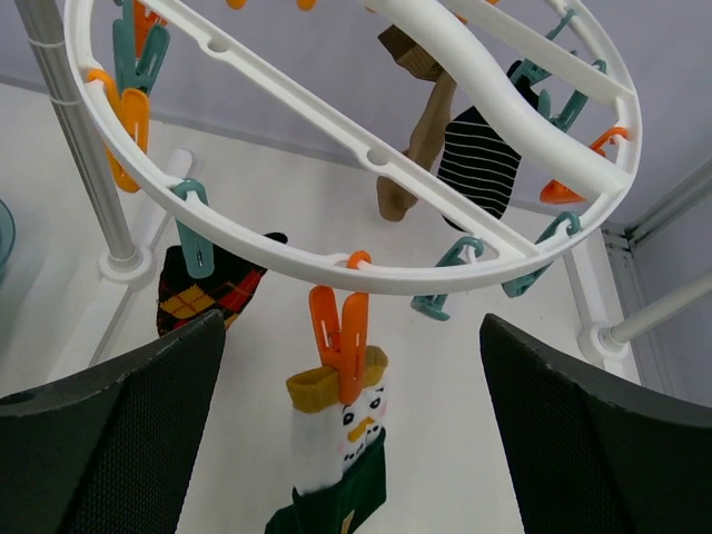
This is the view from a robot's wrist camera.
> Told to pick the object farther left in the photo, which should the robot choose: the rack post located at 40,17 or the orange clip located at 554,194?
The rack post.
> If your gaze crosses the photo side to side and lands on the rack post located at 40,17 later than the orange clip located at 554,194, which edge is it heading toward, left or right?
Left.
